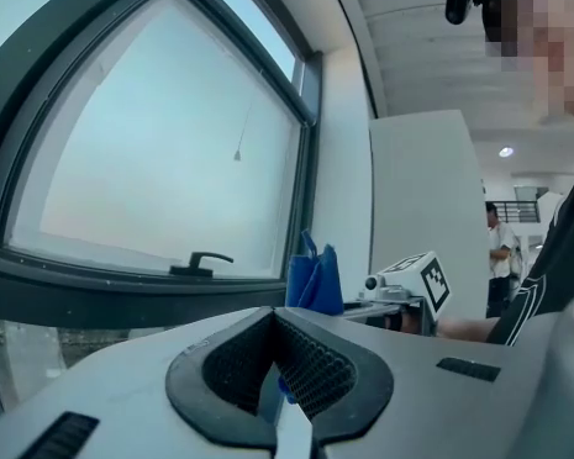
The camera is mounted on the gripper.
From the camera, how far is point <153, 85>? ~305 millimeters
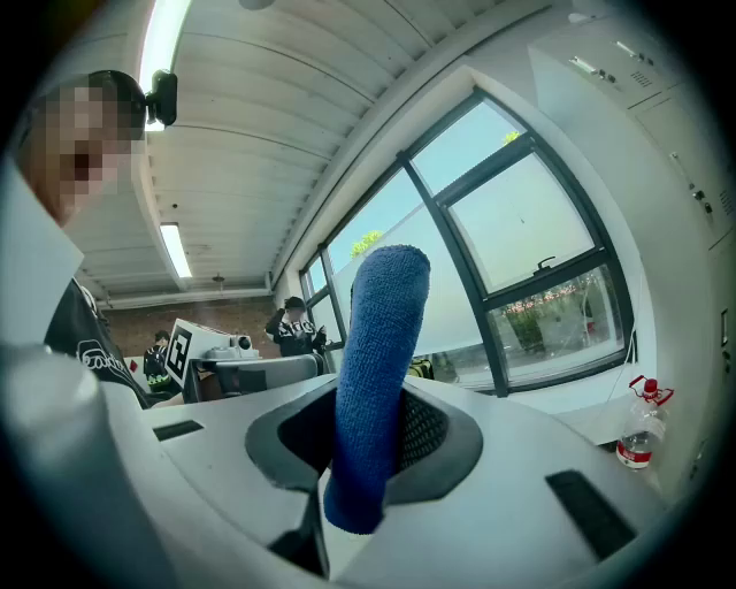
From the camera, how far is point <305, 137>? ~1253 millimeters
